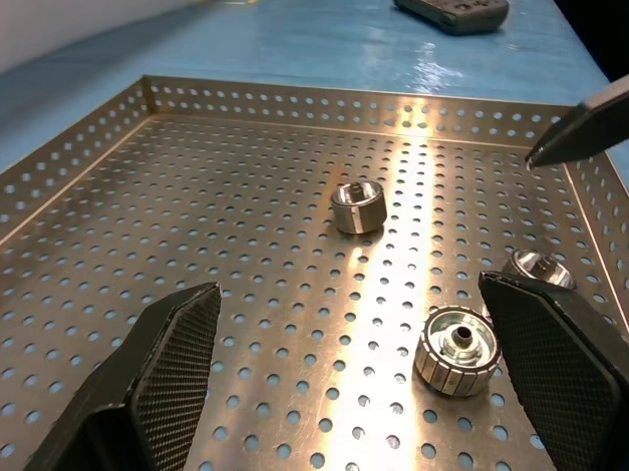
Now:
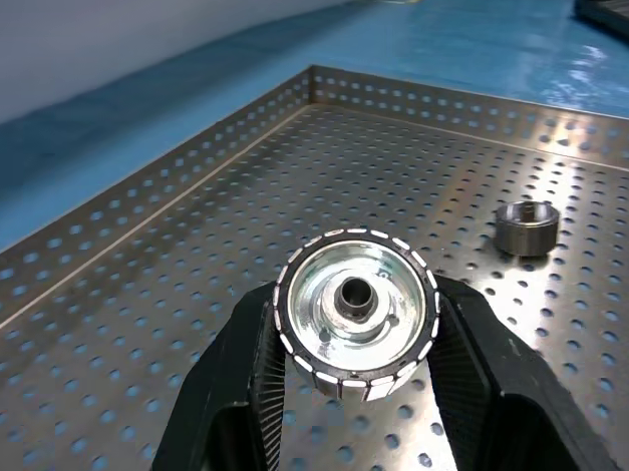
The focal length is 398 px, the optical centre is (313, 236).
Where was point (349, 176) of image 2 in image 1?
[196, 185]
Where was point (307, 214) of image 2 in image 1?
[154, 232]
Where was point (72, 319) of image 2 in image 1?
out of view
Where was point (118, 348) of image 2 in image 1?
out of view
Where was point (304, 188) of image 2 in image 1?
[149, 205]
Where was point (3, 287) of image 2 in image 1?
out of view
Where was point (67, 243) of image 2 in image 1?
out of view
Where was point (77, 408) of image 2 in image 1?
out of view
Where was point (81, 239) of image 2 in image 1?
out of view
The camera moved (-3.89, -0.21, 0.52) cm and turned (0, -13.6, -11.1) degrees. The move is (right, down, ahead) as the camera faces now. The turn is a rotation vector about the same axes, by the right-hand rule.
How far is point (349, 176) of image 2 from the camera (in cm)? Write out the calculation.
Match in image 1: (196, 185)
Lens distortion: small
Corrected for the turn = (196, 185) rotated by (0, 13.6, 11.1) degrees = (304, 175)
Disparity in x = 304 - 349 = -45 px
Pixels from centre = 304 - 313 = -9 px
Depth = (focal length * move right - pixels from centre * move ahead) / disparity = (398 * (-3.89) - (-9) * 0.52) / (-45) = (-1548.22 - (-4.68)) / (-45) = -1543.54 / (-45) = 34.3 cm
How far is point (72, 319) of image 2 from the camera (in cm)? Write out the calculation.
Match in image 1: out of view, so can't triangulate
Depth ≈ 24.7 cm
